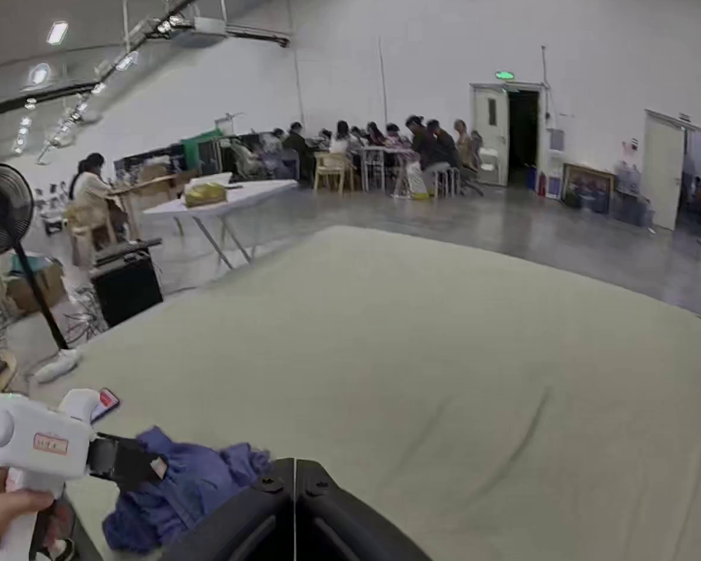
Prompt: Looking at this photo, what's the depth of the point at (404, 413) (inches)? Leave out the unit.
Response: 21.5

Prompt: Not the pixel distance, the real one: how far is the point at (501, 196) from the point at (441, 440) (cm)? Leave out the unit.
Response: 599.9

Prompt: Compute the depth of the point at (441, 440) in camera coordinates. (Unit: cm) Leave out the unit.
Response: 49.1

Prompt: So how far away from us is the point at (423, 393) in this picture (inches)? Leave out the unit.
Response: 23.4

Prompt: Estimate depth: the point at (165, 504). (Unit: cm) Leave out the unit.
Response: 29.7

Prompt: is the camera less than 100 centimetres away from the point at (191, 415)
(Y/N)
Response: Y

